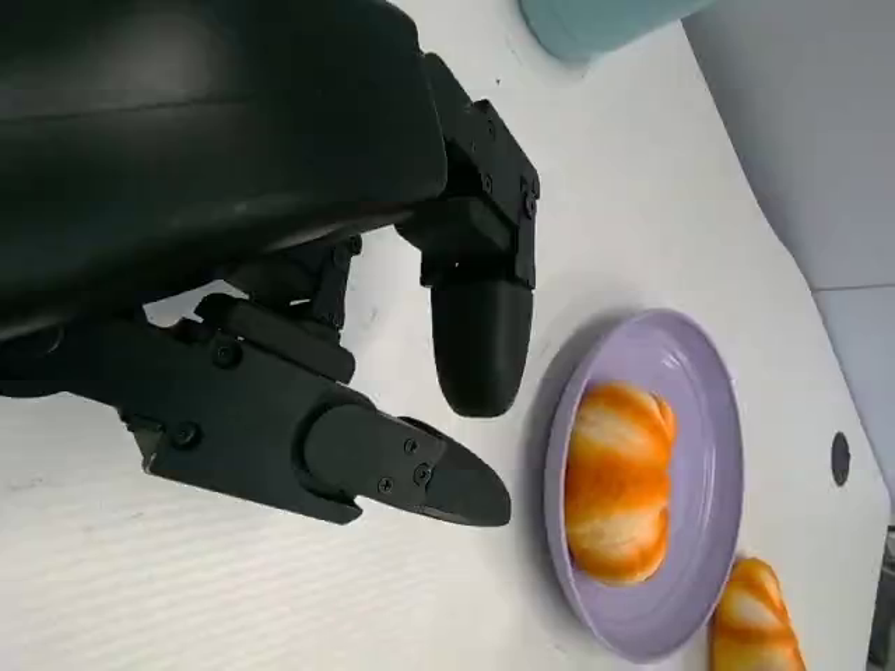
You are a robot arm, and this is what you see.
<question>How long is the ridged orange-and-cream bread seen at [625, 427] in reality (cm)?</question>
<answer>10.0 centimeters.</answer>
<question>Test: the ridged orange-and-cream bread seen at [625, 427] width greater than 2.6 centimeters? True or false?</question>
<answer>True.</answer>
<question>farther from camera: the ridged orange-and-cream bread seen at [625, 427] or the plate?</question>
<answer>The plate.</answer>
